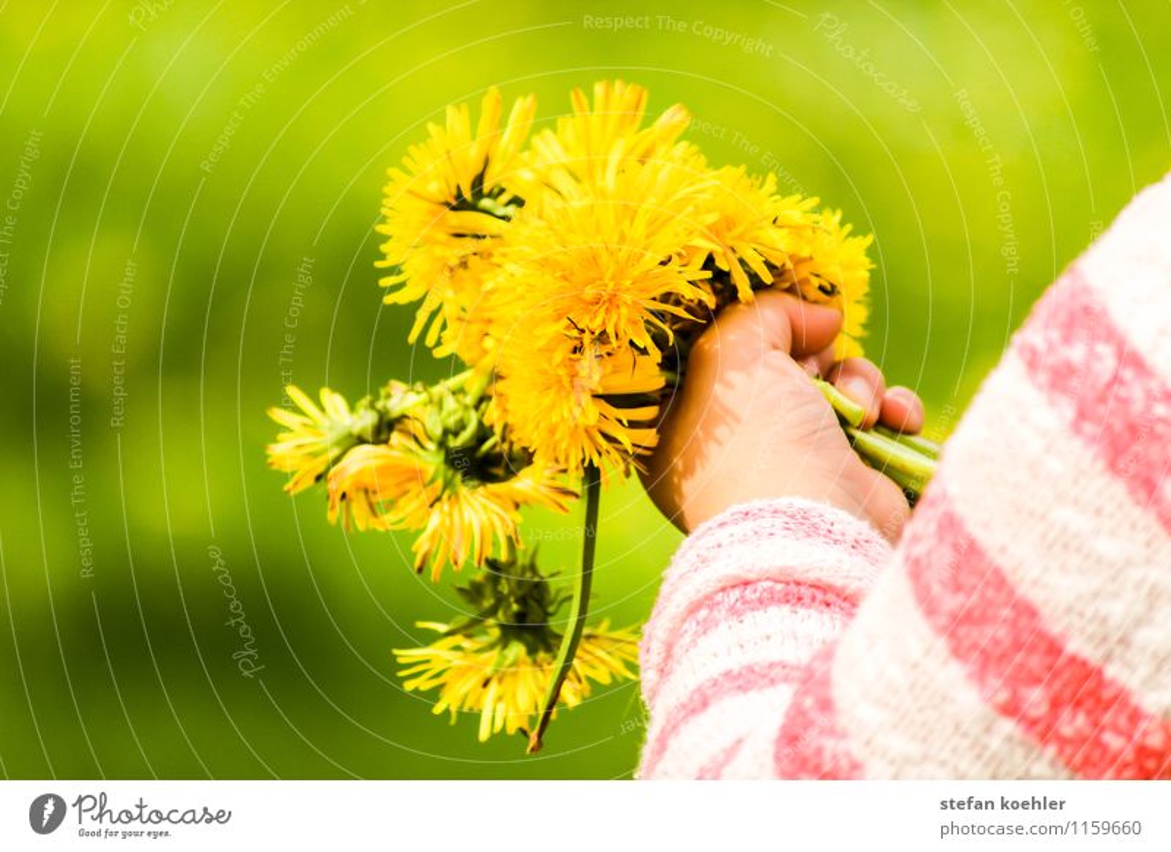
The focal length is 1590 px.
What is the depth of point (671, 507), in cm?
30.9
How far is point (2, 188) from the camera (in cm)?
30.3
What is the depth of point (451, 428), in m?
0.297
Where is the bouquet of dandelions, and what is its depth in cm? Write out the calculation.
Pixel: (555, 369)
Edge pixels: (409, 685), (678, 106)
Size in the image = √((678 − 409)² + (685 − 106)²) = 638 px
True size ≈ 11.7 cm
Depth = focal length × true size / size in the image = 1590 × 11.7 / 638 = 29.2 cm
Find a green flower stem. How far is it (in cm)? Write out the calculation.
Pixel: (575, 608)
Edge pixels: (537, 751), (599, 470)
Size in the image = √((599 − 537)² + (751 − 470)²) = 288 px
True size ≈ 5.6 cm
Depth = focal length × true size / size in the image = 1590 × 5.6 / 288 = 30.9 cm
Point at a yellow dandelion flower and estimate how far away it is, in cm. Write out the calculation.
Pixel: (451, 211)
Edge pixels: (410, 337), (495, 91)
Size in the image = √((495 − 410)² + (337 − 91)²) = 260 px
True size ≈ 4.8 cm
Depth = focal length × true size / size in the image = 1590 × 4.8 / 260 = 29.4 cm
